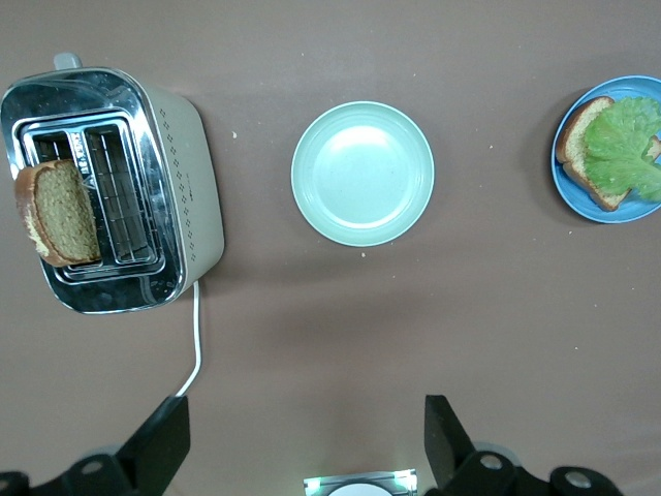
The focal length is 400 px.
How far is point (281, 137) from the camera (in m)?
0.567
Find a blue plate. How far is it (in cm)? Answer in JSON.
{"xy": [632, 209], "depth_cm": 57.3}
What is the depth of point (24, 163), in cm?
39.3
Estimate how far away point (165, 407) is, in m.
0.138
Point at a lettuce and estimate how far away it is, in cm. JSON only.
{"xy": [618, 136], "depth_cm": 51.7}
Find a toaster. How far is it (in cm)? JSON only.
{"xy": [131, 134], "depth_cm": 39.0}
